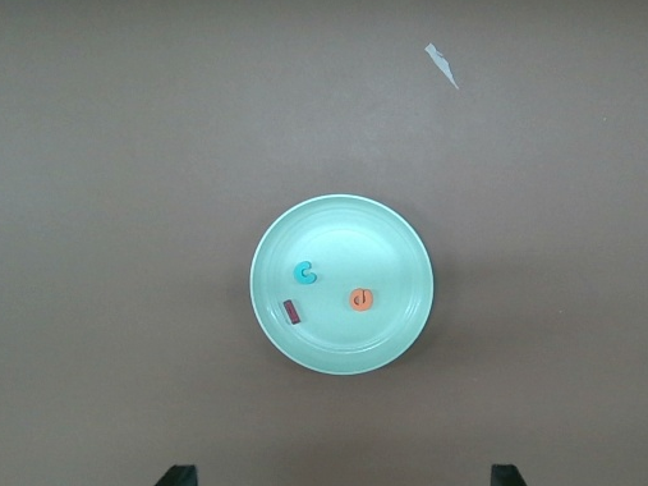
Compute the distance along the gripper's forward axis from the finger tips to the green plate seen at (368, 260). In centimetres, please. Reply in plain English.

Depth-wise, along the approach, the green plate seen at (368, 260) lies in front of the fingers by 39 centimetres.

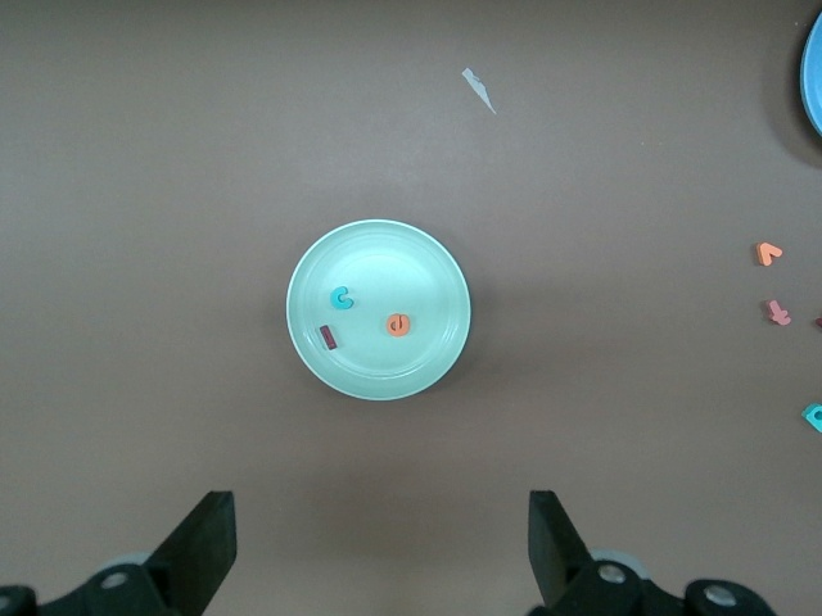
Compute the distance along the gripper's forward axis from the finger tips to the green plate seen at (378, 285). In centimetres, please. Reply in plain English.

Depth-wise, along the approach, the green plate seen at (378, 285) lies in front of the fingers by 39 centimetres.

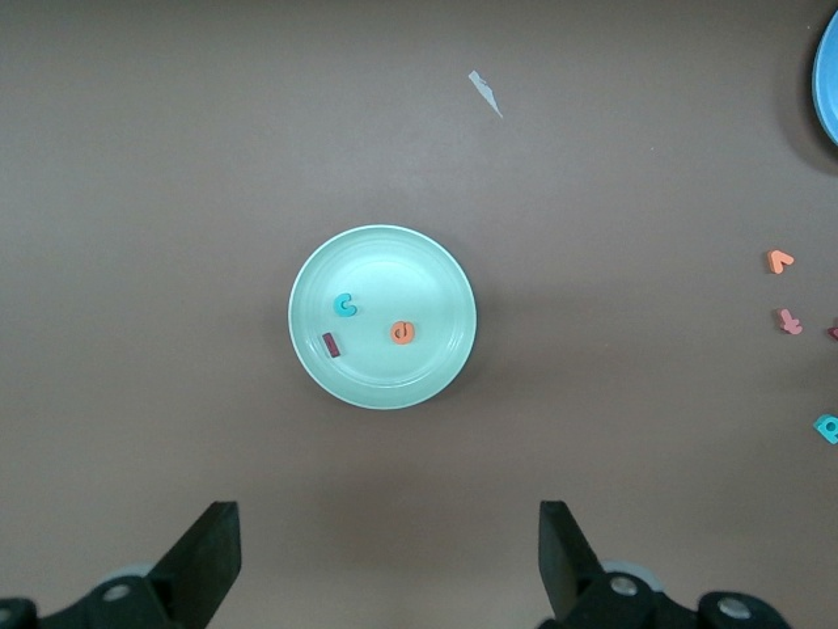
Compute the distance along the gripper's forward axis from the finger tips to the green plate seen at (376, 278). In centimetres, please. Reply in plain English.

Depth-wise, along the approach, the green plate seen at (376, 278) lies in front of the fingers by 39 centimetres.

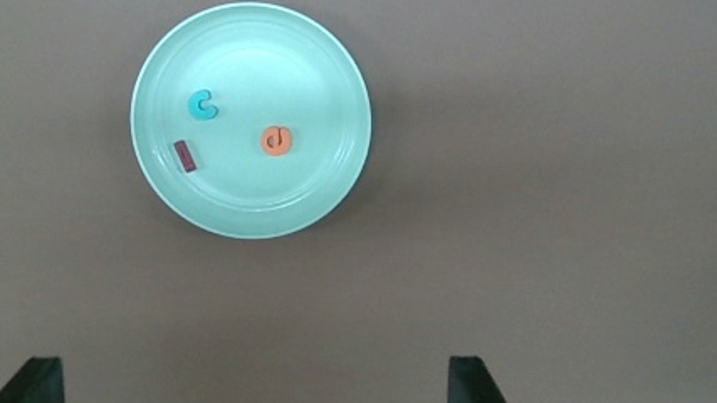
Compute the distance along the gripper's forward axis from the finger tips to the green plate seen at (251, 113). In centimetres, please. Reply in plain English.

Depth-wise, along the approach, the green plate seen at (251, 113) lies in front of the fingers by 39 centimetres.

